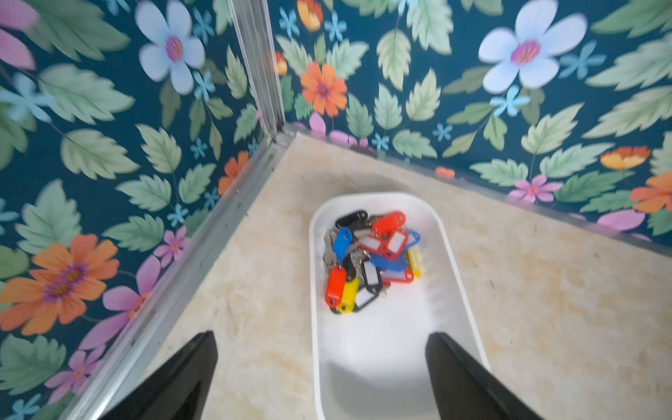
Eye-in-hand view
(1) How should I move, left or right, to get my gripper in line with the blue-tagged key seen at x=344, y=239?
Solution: Right for the blue-tagged key seen at x=344, y=239.
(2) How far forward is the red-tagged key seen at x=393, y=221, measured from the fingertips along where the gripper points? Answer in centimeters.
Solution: 21.5cm forward.
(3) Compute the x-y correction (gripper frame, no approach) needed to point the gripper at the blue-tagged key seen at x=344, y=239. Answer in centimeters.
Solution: Move 2.0cm right and 8.4cm down.
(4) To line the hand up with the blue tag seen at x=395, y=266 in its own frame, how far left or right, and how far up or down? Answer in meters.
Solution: Move the gripper 0.087m right and 0.111m down.
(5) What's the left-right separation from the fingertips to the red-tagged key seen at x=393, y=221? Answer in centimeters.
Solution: Close to 8.7cm right.
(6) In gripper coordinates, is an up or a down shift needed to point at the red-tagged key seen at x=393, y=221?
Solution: Shift down.
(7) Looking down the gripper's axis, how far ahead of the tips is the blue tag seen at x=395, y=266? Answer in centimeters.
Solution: About 17.9cm.
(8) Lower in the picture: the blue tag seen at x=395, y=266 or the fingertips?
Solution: The fingertips are lower in the picture.
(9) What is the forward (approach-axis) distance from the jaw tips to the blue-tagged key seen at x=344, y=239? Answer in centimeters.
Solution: 19.6cm more.
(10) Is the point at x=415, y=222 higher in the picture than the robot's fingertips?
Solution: Yes.
